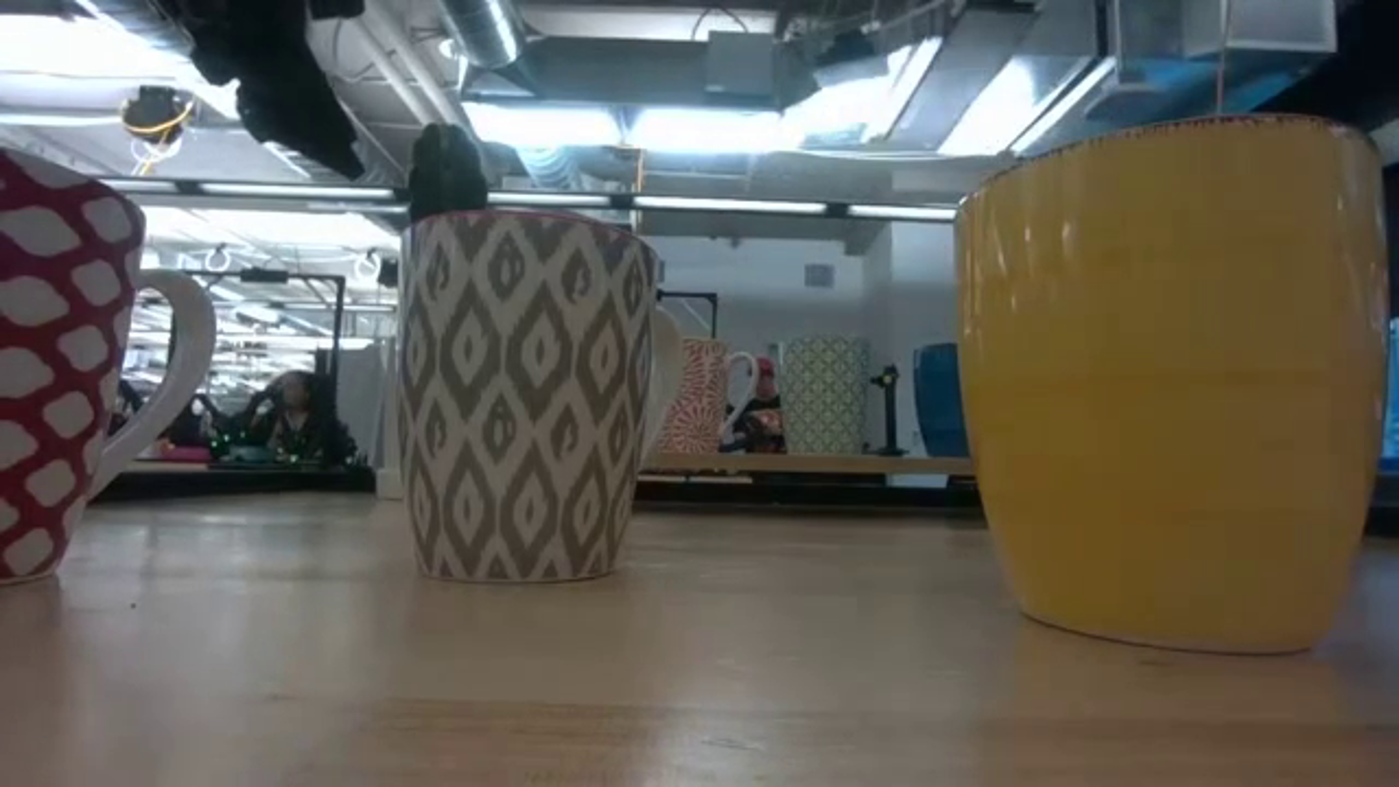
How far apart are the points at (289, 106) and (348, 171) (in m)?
0.063
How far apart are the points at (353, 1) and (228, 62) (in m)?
0.115
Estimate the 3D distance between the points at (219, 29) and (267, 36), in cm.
2.8
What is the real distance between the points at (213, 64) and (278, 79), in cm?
7.5
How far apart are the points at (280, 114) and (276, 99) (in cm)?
6.5
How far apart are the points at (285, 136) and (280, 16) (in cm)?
8.6
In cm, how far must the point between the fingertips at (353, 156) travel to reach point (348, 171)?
2.3
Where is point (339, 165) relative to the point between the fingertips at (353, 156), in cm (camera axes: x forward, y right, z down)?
1.8, -1.7, 0.0
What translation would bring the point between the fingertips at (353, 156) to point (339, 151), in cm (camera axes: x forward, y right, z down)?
1.9, -1.8, -0.9
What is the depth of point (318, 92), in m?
0.414
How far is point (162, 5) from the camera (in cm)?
41.7
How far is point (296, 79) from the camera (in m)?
0.409
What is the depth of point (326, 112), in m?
0.418
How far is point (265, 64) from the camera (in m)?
0.402
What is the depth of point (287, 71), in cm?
40.8
